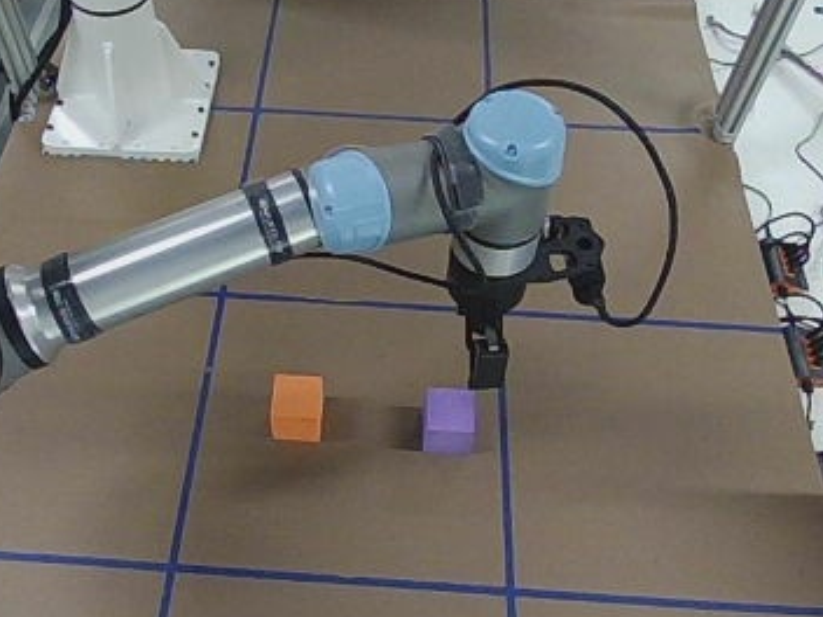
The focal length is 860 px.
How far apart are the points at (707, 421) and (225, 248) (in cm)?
72.3
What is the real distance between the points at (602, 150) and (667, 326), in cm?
36.0
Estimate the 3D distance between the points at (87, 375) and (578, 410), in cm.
66.1
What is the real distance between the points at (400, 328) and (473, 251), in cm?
50.1
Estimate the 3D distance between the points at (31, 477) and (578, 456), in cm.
69.4
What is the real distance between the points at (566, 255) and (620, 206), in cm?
64.8
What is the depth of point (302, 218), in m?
0.75
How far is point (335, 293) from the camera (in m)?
1.26
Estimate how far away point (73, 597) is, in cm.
100.1
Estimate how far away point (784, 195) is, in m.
1.51
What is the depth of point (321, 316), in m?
1.23
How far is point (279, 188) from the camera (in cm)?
75.9
